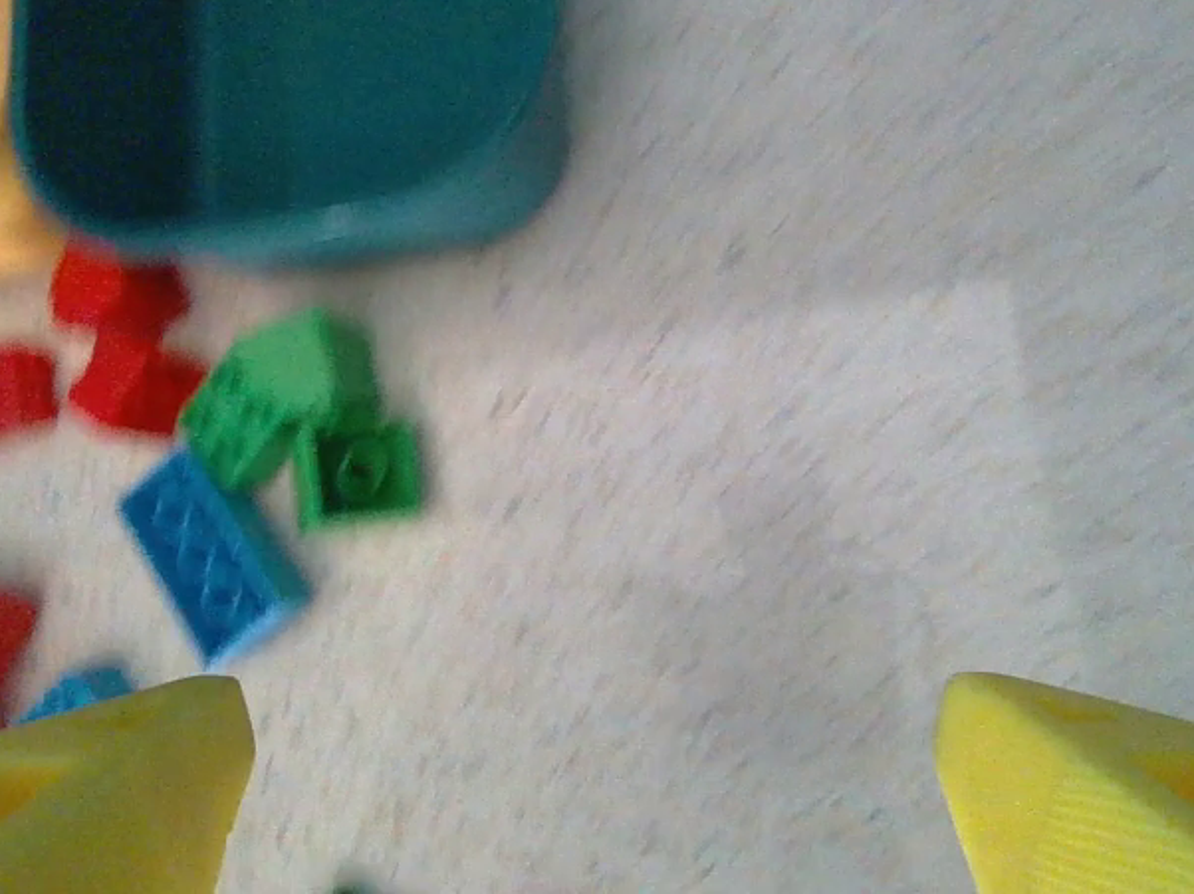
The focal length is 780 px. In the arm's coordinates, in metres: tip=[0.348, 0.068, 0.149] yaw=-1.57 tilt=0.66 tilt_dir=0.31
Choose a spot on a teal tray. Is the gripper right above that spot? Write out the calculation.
Teal tray: at (278, 82)
Going straight down, the gripper lands at: (698, 621)
Offset right in the picture ≈ -0.143 m
Offset up in the picture ≈ 0.189 m
Picture right, in the arm's axes = (cos(yaw), sin(yaw)) = (cos(-1.57), sin(-1.57)) = (0.001, -1.000)
Picture up, in the arm's axes = (-sin(yaw), cos(yaw)) = (1.000, 0.001)
Move = offset right * picture right + offset up * picture up = -0.143 * (0.001, -1.000) + 0.189 * (1.000, 0.001) = (0.189, 0.143) m
New position = tip + move = (0.348, 0.068) + (0.189, 0.143) = (0.537, 0.211) m
Length of the move = sqrt(0.189^2 + 0.143^2) = 0.237 m
Lined up (within 0.02 m)? 0.237 >= 0.02, so no
